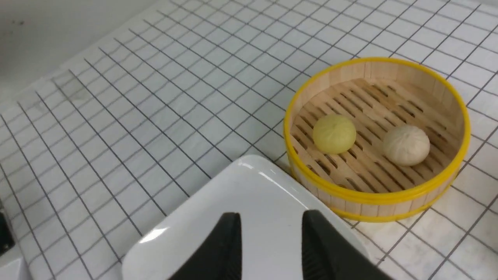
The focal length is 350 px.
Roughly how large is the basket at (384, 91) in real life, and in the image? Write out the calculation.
Physical size ~ 21.1 cm
Opposite edges: (284, 139), (469, 139)
Size in the image = 469 - 284 = 185 px
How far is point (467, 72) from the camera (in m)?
0.537
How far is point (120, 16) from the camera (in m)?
0.883
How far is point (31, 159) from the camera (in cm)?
63.0
